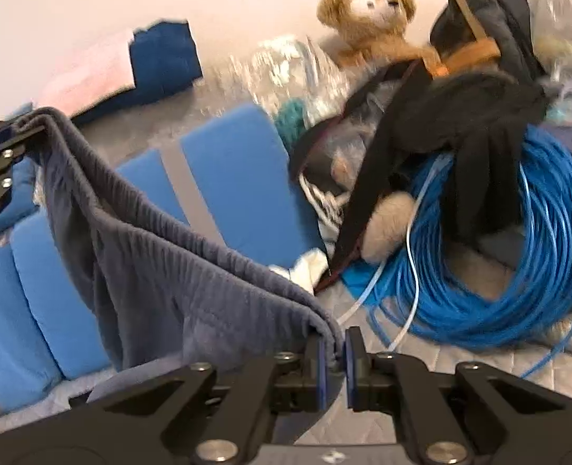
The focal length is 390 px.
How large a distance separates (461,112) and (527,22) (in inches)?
18.02

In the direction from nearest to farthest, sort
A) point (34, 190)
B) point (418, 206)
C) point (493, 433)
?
point (493, 433), point (418, 206), point (34, 190)

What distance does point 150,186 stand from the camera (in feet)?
2.232

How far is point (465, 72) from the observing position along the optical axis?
628mm

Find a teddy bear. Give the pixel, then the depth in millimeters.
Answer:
(370, 25), 833 millimeters

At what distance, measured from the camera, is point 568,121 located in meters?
0.413

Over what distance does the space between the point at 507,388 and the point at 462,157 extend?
1.443 feet

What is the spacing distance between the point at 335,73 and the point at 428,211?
14.25 inches

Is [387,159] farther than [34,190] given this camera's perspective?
No

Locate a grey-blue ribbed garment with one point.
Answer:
[165, 251]

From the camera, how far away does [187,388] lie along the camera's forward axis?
0.077 metres

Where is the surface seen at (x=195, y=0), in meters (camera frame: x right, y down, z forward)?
(-0.253, -0.608, 0.880)

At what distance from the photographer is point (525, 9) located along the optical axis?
0.695 meters

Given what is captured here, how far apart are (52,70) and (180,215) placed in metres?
0.618

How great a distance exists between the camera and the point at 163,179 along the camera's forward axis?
2.241 ft

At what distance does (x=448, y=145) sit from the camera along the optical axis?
48.8cm

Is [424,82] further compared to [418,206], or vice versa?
[424,82]

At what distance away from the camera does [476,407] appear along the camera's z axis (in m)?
0.066

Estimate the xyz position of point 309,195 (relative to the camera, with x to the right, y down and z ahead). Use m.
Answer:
(0.039, -0.063, 0.668)
